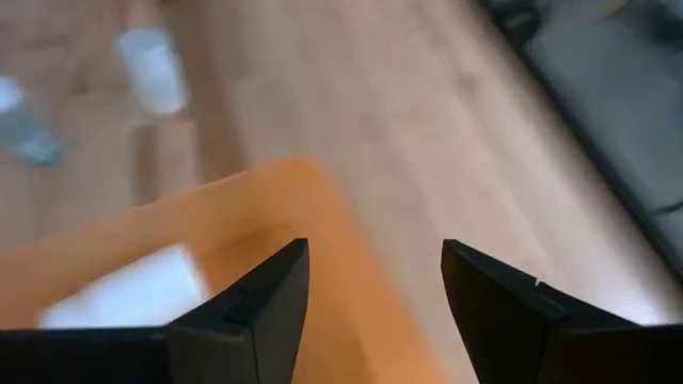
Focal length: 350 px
Is there more horizontal room between the white cap at pixel (13, 95) and the right edge of the photo than between it and the left edge?
Answer: yes
Turning the picture a quarter turn clockwise, is the white cap at pixel (13, 95) then above or below the bottle at pixel (145, 46)?
Answer: above
